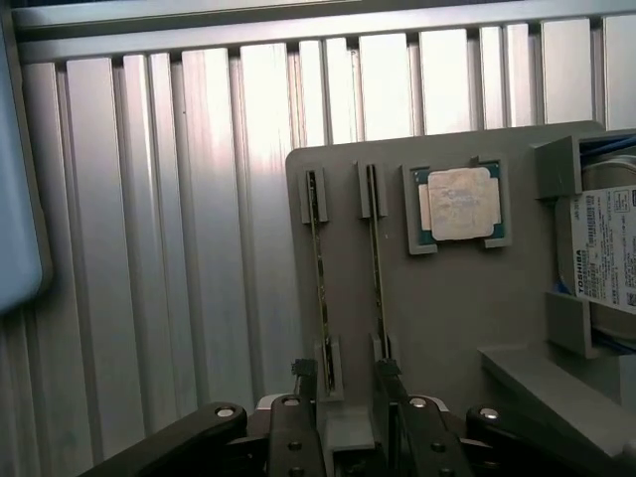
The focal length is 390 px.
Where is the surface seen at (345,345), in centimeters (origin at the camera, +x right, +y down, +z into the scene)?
(1.9, 6.7, 25.7)

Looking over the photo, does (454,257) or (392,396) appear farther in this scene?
(454,257)

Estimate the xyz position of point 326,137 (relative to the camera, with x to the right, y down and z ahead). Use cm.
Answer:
(0.6, -7.0, 26.1)

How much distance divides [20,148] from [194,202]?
109 millimetres

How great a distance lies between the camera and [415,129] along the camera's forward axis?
0.259 m

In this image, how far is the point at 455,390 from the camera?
0.842 feet

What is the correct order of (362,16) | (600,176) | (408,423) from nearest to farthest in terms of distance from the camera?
(408,423) → (600,176) → (362,16)

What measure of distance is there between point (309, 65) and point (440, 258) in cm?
15.5

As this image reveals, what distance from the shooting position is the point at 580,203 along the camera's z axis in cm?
21.8

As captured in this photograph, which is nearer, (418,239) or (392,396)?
(392,396)

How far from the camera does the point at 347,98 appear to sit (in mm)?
260

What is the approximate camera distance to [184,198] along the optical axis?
0.872 ft

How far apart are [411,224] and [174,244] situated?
15.9 cm

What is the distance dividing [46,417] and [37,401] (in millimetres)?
13

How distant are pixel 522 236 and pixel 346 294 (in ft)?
0.393

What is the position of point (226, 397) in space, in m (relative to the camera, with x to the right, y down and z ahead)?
(-0.063, 0.106, 0.269)

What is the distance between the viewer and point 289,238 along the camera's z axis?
0.865 feet

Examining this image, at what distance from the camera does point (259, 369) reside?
0.878ft

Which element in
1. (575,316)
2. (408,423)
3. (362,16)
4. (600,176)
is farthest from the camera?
(362,16)

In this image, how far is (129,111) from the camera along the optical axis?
10.44 inches

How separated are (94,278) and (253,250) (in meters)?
0.113

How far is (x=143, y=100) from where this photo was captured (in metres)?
0.264

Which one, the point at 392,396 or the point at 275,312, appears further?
the point at 275,312
